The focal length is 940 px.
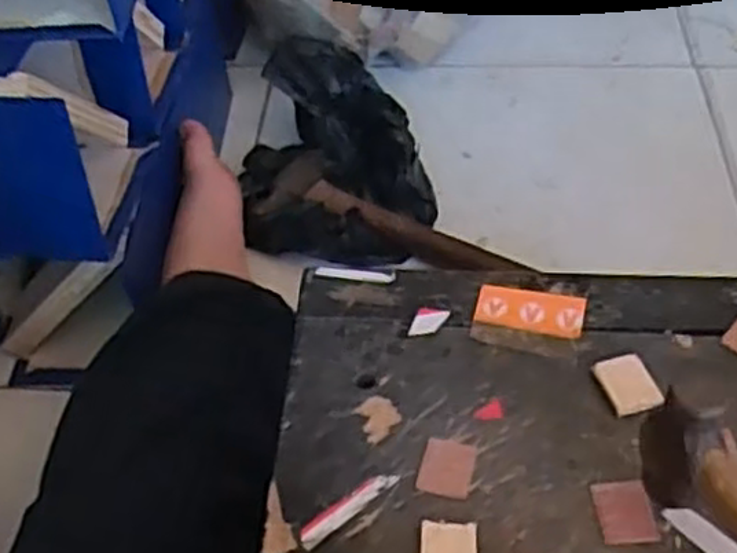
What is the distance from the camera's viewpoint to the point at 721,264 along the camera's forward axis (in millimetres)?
704

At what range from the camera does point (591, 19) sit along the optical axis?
0.92 m

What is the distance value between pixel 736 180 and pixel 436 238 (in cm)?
25.9

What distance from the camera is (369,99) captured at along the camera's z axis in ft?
2.59

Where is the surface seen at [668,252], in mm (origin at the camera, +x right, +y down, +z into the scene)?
(228, -18, 717)

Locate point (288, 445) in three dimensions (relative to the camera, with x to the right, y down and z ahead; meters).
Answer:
(-0.031, 0.066, 0.367)

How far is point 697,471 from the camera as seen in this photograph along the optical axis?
0.998 ft

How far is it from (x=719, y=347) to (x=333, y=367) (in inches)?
6.32

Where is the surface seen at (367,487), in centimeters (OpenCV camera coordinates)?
(0.0, 7.9, 35.2)

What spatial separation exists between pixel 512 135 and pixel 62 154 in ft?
1.42

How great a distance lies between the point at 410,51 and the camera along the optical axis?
84.8 centimetres

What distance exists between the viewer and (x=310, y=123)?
797 millimetres

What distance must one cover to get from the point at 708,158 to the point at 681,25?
7.99 inches

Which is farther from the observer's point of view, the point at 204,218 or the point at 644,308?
the point at 204,218

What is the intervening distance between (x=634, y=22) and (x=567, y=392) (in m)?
0.65

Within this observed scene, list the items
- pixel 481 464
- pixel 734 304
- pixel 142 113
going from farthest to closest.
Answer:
pixel 142 113, pixel 734 304, pixel 481 464

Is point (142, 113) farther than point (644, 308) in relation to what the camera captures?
Yes

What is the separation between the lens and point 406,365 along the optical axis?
1.289ft

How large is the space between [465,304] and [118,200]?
27.9cm

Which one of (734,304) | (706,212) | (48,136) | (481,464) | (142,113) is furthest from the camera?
(706,212)

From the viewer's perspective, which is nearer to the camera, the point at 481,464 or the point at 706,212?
the point at 481,464

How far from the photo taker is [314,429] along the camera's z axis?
371 mm

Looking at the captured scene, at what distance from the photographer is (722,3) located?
3.137ft
